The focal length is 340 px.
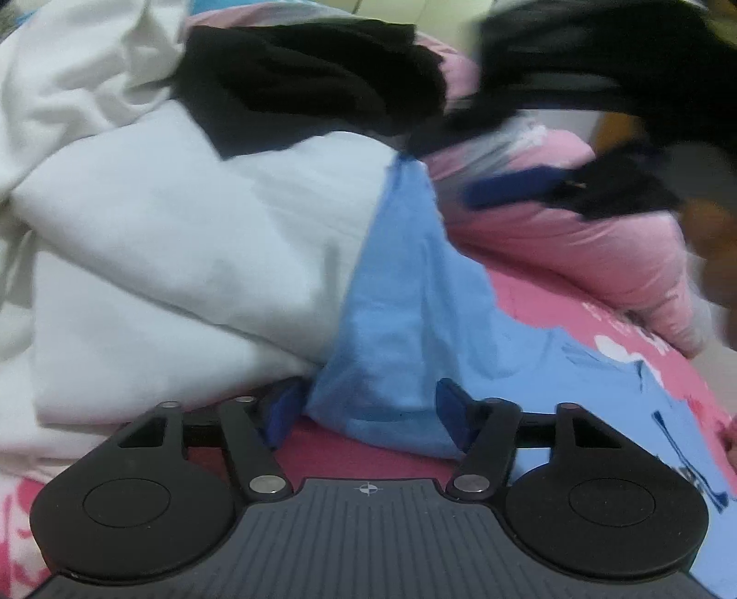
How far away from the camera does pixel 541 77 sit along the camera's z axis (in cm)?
7.1

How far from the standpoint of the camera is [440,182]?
0.39 meters

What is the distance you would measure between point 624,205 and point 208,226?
0.593 ft

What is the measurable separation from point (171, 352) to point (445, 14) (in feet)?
7.08

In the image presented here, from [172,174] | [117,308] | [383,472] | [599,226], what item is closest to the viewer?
[117,308]

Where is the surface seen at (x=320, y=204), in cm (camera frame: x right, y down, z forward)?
(-2.6, -5.1, 17.4)

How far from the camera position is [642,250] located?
0.48m

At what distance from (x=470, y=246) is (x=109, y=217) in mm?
466

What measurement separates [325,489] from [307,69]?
26.4cm

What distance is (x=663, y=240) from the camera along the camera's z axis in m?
0.50

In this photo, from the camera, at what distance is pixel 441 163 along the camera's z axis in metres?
0.38

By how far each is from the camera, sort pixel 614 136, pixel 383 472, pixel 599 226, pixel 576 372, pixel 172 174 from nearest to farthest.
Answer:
1. pixel 172 174
2. pixel 383 472
3. pixel 576 372
4. pixel 599 226
5. pixel 614 136

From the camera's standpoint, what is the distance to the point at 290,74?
205mm

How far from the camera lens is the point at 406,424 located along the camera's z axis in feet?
0.54

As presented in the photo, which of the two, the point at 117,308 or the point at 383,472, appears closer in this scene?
the point at 117,308

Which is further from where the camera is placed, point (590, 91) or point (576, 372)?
point (576, 372)

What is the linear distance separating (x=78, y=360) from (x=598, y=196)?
0.704 feet

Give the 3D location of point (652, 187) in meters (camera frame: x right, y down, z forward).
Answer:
(0.115, -0.047, 0.099)

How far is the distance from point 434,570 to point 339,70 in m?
0.30

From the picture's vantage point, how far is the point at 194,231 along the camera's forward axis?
5.07 inches

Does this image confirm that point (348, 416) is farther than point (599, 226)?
No

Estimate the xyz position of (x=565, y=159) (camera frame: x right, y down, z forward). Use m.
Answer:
(0.279, -0.205, 0.405)

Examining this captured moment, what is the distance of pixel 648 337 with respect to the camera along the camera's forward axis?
603mm
